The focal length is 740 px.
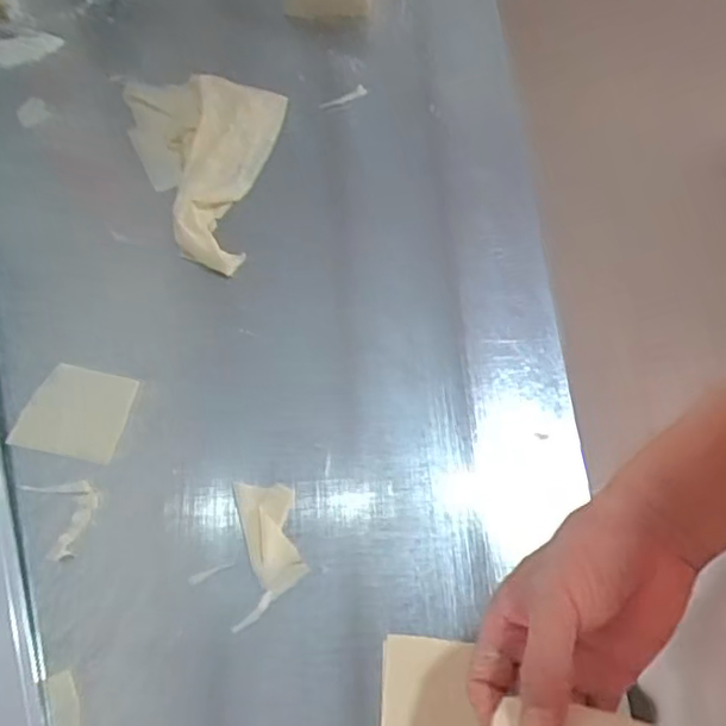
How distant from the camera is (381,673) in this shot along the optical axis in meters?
0.53

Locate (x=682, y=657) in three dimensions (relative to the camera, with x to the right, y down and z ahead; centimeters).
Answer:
(18.5, 17.0, 42.5)

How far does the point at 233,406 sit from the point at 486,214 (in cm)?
31.7

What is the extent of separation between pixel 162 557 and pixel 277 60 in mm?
517

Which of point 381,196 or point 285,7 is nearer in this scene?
point 381,196

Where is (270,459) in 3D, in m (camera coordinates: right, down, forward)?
(-0.075, 0.079, 0.597)

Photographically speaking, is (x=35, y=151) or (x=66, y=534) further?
(x=35, y=151)

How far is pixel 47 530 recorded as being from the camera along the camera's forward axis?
0.57 m

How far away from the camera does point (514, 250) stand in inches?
27.80

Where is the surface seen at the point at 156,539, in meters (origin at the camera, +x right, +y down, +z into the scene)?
(-0.159, 0.136, 0.568)

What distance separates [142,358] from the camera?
63.9 cm

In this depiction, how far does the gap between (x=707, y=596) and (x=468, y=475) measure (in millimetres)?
220

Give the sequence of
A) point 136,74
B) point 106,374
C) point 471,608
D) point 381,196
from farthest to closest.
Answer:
1. point 136,74
2. point 381,196
3. point 106,374
4. point 471,608

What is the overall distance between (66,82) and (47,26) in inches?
3.51

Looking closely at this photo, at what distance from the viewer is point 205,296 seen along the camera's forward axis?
25.83 inches

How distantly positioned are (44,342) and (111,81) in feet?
0.95

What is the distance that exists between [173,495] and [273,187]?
304 mm

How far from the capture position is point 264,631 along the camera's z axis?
21.42 inches

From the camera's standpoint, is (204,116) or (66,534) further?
(204,116)

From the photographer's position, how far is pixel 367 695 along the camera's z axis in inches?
20.64

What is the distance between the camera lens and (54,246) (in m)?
0.69

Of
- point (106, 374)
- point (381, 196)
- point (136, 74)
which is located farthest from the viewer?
point (136, 74)

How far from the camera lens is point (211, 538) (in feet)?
1.86
